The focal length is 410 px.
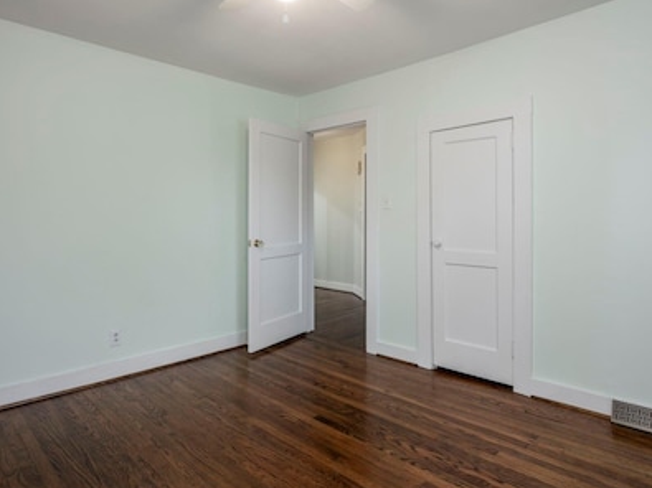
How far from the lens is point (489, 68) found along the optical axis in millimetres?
2945

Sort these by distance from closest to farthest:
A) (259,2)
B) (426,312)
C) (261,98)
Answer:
(259,2)
(426,312)
(261,98)

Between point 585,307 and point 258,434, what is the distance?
216 centimetres

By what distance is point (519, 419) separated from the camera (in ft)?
8.52

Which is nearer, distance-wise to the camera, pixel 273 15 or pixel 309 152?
pixel 273 15

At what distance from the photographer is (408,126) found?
11.4 ft

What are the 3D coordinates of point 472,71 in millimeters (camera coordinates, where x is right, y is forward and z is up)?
(1132, 3036, 1342)

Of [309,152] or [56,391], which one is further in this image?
[309,152]

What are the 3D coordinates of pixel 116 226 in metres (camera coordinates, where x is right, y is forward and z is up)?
(-1.64, 3.20, 0.15)

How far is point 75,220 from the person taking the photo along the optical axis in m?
2.99

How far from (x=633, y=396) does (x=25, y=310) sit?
12.8 feet

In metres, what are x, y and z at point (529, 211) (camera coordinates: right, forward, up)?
(1.41, 2.83, 0.24)

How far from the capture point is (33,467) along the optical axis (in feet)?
7.06

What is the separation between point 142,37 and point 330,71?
1562mm

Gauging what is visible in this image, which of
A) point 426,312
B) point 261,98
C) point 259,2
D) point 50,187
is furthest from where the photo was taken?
point 261,98

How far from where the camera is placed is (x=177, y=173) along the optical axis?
11.6ft

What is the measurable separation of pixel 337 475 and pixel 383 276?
1.92m

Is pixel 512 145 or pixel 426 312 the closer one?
pixel 512 145

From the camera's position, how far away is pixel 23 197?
2760 mm

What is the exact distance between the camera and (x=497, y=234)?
119 inches

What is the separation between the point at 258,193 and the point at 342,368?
1701 millimetres

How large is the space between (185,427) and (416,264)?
2.08m

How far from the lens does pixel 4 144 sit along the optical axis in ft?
8.69
